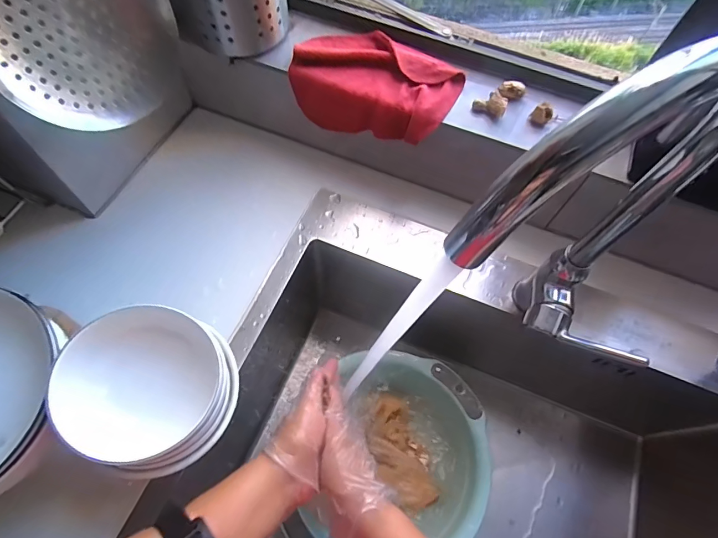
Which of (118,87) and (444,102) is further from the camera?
(444,102)

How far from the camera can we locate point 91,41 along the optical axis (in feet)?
1.241

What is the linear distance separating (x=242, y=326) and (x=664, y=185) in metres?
0.400

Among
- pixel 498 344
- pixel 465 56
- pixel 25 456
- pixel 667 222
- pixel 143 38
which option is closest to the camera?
pixel 25 456

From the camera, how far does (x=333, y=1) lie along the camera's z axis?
0.542 meters

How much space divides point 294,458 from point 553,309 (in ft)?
0.940

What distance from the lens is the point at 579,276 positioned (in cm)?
40.1

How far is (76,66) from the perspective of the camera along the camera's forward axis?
382mm

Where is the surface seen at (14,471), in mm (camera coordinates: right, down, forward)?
(-259, 152, 304)

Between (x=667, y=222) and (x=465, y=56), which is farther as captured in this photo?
(x=465, y=56)

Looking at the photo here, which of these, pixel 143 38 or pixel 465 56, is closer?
pixel 143 38

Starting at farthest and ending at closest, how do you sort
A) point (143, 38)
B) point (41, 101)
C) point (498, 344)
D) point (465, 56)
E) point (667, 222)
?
point (498, 344), point (465, 56), point (667, 222), point (143, 38), point (41, 101)

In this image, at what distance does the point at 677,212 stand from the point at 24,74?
0.646 meters

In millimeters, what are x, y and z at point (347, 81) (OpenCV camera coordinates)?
(-14, -221, 475)

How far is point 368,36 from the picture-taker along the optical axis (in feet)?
1.668

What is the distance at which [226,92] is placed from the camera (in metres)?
0.559

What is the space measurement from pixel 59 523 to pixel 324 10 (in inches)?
25.29

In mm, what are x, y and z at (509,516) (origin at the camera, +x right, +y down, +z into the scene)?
(211, 347, 567)

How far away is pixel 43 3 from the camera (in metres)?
0.344

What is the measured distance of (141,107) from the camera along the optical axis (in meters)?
0.418

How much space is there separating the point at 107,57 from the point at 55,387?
30.4cm

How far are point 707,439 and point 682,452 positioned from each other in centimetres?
3.8

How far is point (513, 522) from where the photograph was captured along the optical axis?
1.842ft
